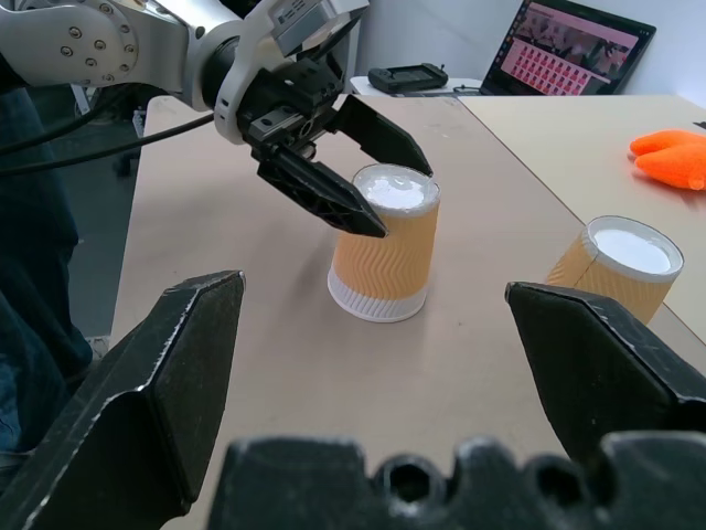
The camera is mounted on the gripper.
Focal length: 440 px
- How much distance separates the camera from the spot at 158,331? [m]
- roughly 0.065 meters
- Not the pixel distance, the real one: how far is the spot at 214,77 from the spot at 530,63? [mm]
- roughly 883 millimeters
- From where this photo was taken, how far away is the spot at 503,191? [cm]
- roughly 42.8 centimeters
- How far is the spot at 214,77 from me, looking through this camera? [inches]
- roughly 9.8 inches
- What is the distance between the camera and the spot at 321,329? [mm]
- roughly 273 millimeters
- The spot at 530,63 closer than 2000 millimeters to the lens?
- yes
